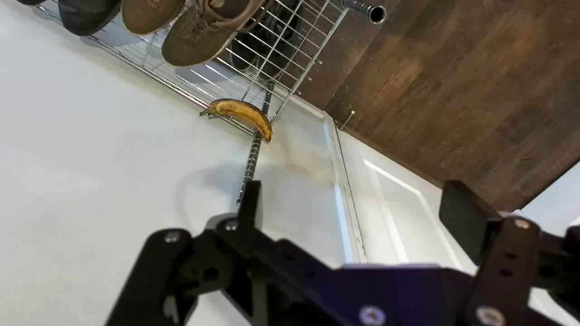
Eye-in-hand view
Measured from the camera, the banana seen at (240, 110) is 0.790 metres away.
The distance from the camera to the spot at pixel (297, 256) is 0.092 metres.
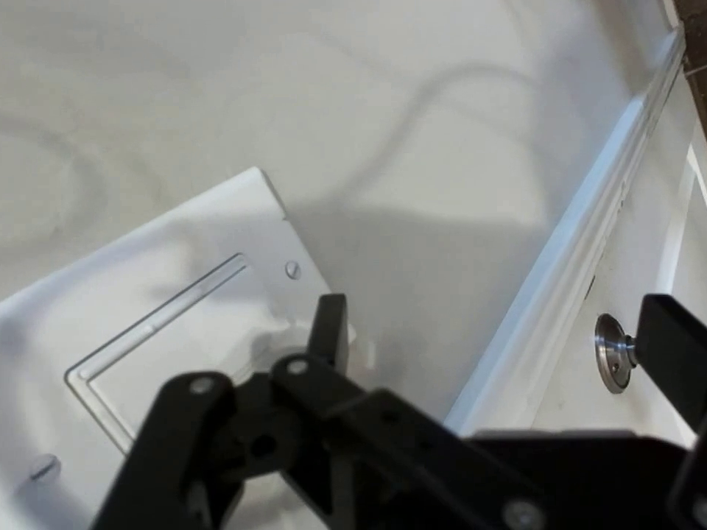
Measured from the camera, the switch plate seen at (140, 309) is 0.161 metres away.
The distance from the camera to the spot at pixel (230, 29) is 0.216 metres.
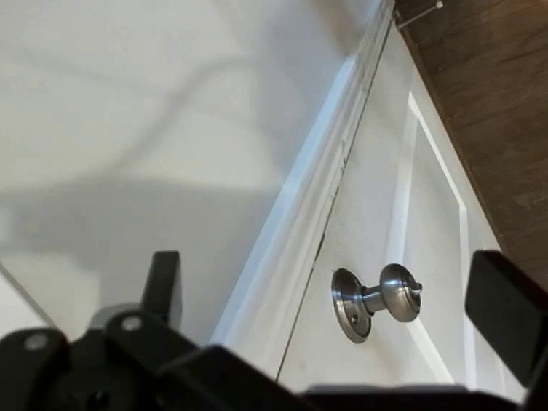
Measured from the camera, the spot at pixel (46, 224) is 0.228 metres away.
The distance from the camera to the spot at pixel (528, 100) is 1.338 metres.
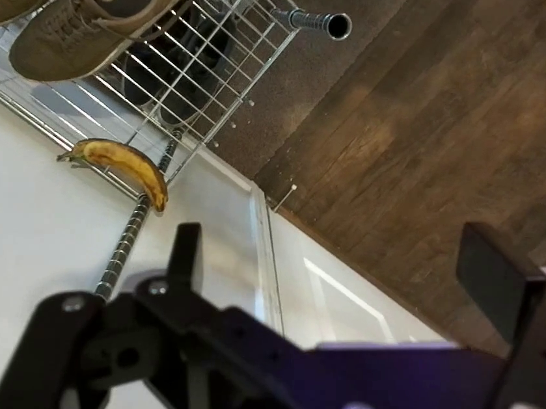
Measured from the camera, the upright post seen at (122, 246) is 0.628 metres away.
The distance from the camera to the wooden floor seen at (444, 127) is 1.452 metres.
